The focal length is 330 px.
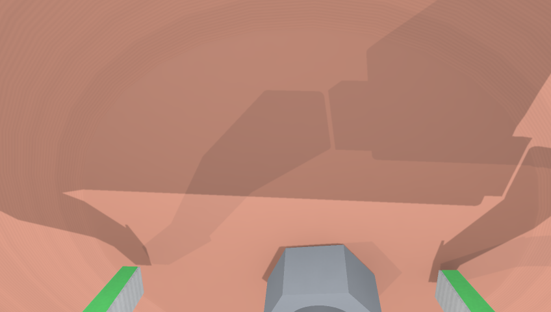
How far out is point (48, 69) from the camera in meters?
0.073

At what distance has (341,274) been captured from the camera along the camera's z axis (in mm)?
95

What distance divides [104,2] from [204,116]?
3.1cm

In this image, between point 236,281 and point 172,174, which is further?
point 236,281

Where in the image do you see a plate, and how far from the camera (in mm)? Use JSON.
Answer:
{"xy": [273, 147], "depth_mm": 86}

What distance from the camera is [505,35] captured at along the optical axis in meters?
0.063

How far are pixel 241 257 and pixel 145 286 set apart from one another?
45mm

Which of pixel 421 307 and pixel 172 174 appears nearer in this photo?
pixel 172 174

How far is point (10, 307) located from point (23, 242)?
0.036 m

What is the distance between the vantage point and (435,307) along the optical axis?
0.119 metres

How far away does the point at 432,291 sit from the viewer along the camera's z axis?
0.114 m

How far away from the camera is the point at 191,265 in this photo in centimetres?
11.7

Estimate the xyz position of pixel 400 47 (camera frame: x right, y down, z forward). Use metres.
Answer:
(0.026, -0.023, 0.069)

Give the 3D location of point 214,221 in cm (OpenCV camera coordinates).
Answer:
(-1.9, 2.1, 10.3)

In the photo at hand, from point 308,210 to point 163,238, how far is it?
50mm

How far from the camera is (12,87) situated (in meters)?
0.075

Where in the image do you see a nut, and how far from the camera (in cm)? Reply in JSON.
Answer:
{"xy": [321, 282], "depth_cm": 9.4}

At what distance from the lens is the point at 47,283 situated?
4.67 inches
